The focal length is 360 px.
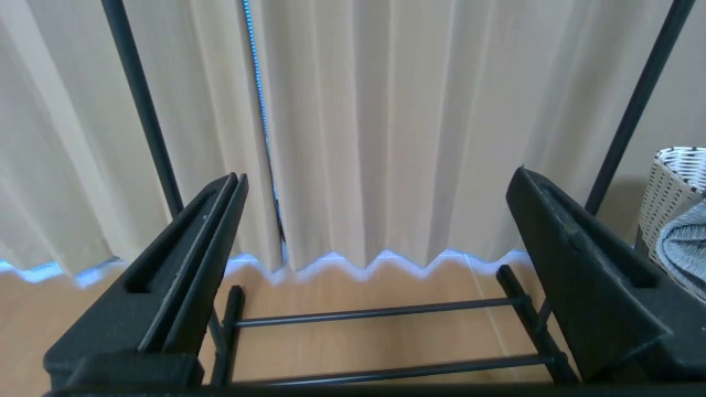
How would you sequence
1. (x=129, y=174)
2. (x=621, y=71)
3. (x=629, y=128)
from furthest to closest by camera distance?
(x=129, y=174), (x=621, y=71), (x=629, y=128)

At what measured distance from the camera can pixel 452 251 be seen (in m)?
1.064

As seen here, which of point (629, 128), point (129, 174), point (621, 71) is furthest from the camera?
point (129, 174)

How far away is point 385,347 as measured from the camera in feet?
2.758

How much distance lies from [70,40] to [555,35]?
36.13 inches

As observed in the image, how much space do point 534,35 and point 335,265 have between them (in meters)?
0.741

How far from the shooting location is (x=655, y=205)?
653 mm

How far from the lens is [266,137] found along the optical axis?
0.782 m

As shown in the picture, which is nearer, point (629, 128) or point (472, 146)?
point (629, 128)

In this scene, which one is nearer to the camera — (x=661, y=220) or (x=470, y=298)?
(x=661, y=220)

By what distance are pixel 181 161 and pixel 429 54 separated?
0.582 m

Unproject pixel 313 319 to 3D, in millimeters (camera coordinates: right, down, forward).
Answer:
(-87, 312, 903)

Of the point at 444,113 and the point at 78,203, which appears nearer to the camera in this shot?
the point at 444,113

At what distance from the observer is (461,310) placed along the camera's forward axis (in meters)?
0.920

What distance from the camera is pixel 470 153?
2.857 feet

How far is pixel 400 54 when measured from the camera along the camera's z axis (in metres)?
0.728

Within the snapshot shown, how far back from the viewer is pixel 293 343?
856 mm

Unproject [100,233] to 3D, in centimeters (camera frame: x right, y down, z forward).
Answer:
(-70.0, 11.0, 101.6)

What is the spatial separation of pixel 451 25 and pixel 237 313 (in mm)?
809

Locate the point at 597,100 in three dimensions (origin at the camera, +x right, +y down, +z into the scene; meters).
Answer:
(0.526, -0.198, 0.757)

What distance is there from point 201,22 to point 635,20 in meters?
0.807

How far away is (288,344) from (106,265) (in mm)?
641

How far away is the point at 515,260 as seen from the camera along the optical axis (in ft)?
3.391
